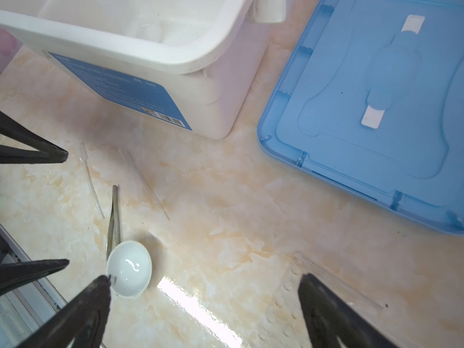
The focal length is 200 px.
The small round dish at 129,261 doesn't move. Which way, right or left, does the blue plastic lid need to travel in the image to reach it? Left.
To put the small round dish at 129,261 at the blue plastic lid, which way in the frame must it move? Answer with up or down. Up.
